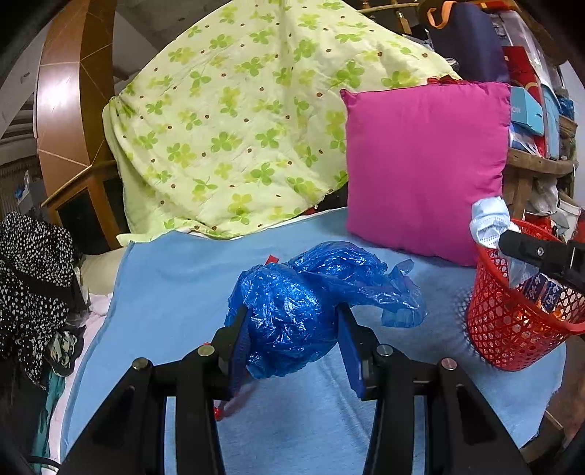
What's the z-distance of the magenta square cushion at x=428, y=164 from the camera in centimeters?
32.3 cm

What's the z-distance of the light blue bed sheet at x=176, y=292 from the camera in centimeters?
50.0 cm

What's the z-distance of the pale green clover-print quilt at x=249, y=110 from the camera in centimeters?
85.3 cm

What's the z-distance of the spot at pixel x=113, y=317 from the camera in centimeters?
44.8 cm

